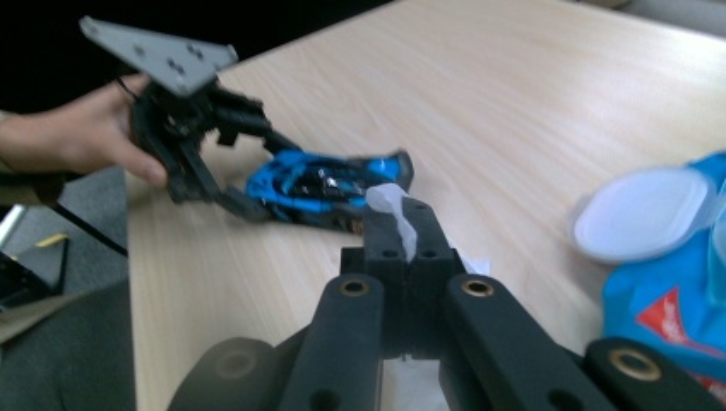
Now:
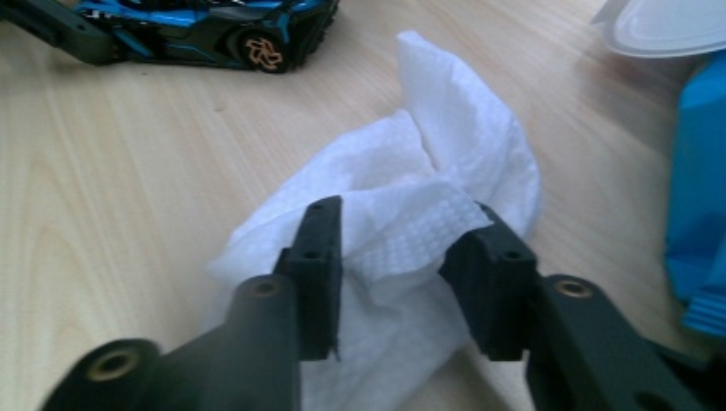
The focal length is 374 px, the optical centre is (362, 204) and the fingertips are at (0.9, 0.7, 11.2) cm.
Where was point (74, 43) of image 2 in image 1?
[249, 214]
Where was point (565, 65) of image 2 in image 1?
[551, 242]
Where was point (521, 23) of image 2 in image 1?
[523, 207]
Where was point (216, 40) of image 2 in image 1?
[333, 218]
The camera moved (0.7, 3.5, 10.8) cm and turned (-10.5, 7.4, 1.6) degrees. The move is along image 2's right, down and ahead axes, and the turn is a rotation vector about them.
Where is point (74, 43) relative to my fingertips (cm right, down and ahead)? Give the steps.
Match in image 1: (249, 214)
Lens distortion: small
Without the rotation = (249, 214) rotated by (10.5, -7.4, -1.6) degrees = (191, 148)
Shift in x = 191 - 74 = 117 px
Pixels from centre = 191 - 362 = -171 px
Depth = (focal length · move right - pixels from centre · move ahead) / shift = (374 · 0.7 - (-171) · 10.8) / 117 = (261.8 - (-1846.8)) / 117 = 2108.6 / 117 = 18.0 cm
Right of the camera ≈ -14.0 cm
Down from the camera ≈ -7.9 cm
From the fingertips = (right, down, depth) - fingertips = (-14.0, -7.9, 18.0) - (0.9, 0.7, 11.2) = (-14.9, -8.6, 6.8) cm
Would closing now pinch that exact spot? no
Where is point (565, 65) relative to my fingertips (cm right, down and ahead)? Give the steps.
Match in image 1: (551, 242)
Lens distortion: small
Without the rotation = (551, 242) rotated by (10.5, -7.4, -1.6) degrees = (494, 169)
Shift in y = 169 - 65 = 104 px
Pixels from centre = 169 - 204 = -35 px
Depth = (focal length · move down - pixels from centre · move ahead) / shift = (374 · 3.5 - (-35) · 10.8) / 104 = (1309 - (-378)) / 104 = 1687 / 104 = 16.2 cm
Right of the camera = (x - centre x) · depth / focal length = (565 - 362) · 16.2 / 374 = 8.8 cm
Down from the camera = (y - centre y) · depth / focal length = (65 - 204) · 16.2 / 374 = -6.0 cm
From the fingertips = (right, down, depth) - fingertips = (8.8, -6.0, 16.2) - (0.9, 0.7, 11.2) = (7.9, -6.7, 5.0) cm
Would closing now pinch that exact spot? no
